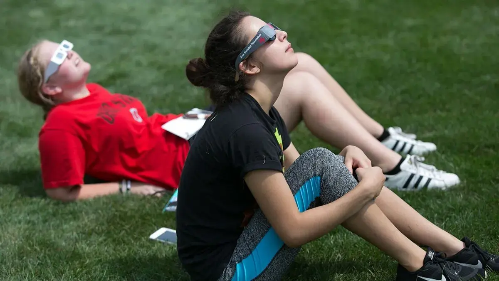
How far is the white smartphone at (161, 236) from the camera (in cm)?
739.5
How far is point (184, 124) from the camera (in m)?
8.875
